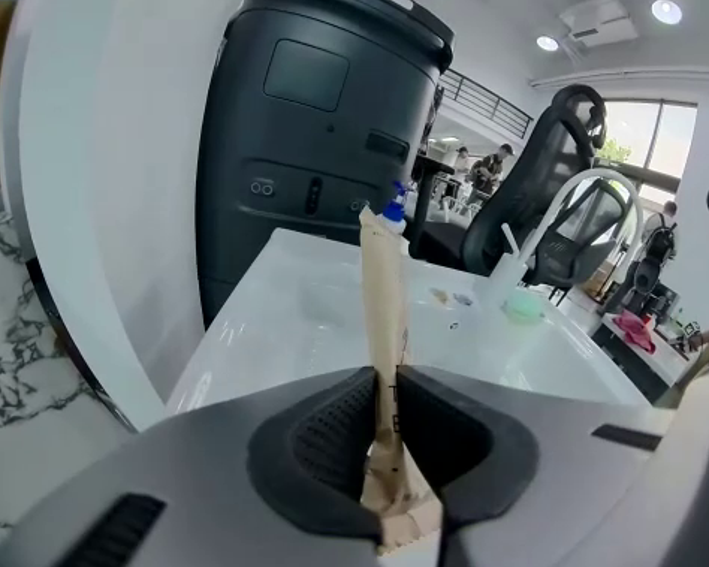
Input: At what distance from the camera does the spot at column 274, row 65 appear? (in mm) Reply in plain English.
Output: The camera sees the spot at column 274, row 65 at a depth of 316 millimeters.
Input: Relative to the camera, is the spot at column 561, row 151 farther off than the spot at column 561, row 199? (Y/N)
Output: Y
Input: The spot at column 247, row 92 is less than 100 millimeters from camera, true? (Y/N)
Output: N
